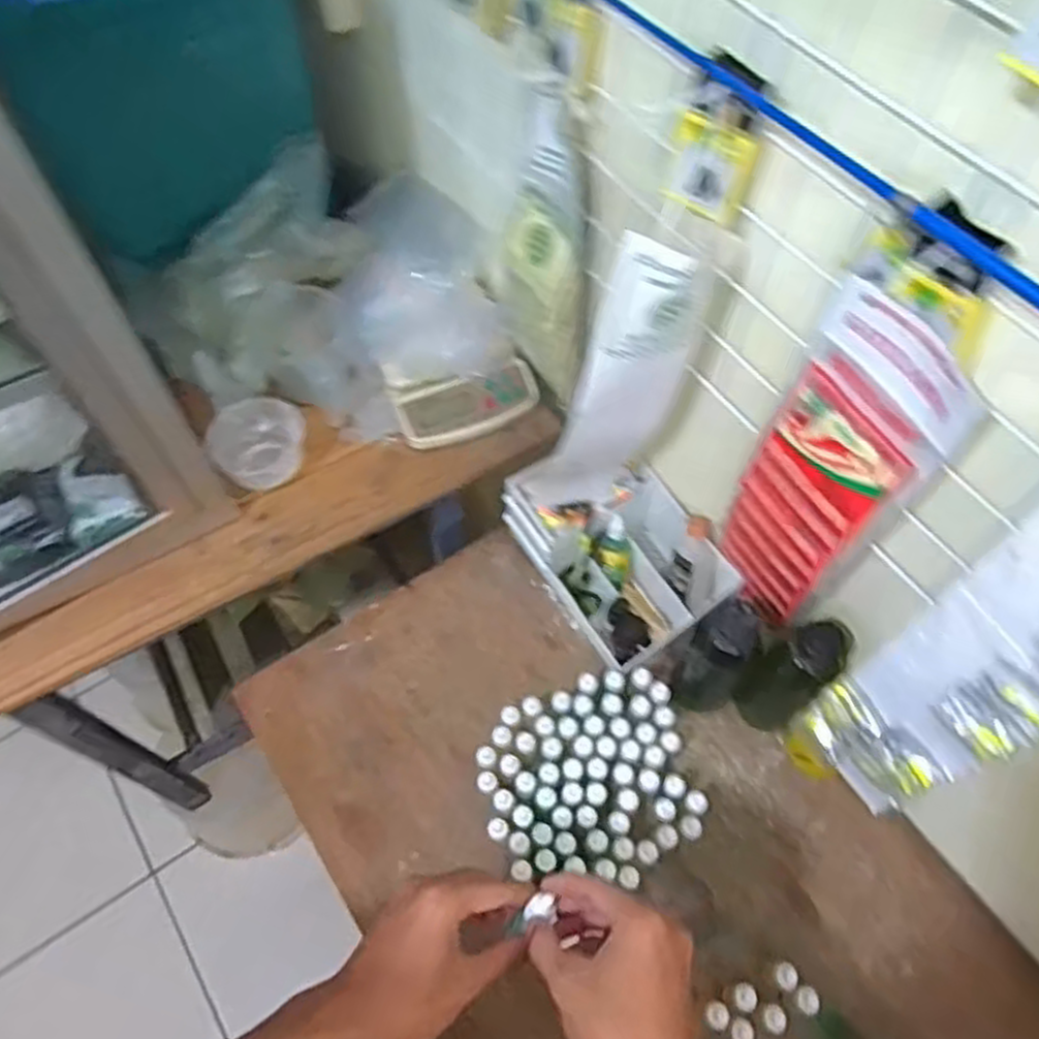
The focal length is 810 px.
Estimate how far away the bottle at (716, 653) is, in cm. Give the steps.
Edge pixels: (747, 600), (685, 709)
Real size ~ 12.2 cm
Size in the image = sqrt((747 - 685)**2 + (709 - 600)**2) = 125 px
Distance from the camera = focal length * real size / size in the image = 810 * 12.2 / 125 = 79.1 cm
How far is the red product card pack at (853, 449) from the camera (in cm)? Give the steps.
Edge pixels: (930, 324), (749, 597)
Real size ~ 25.6 cm
Size in the image = sqrt((930 - 749)**2 + (597 - 324)**2) = 328 px
Distance from the camera = focal length * real size / size in the image = 810 * 25.6 / 328 = 63.2 cm
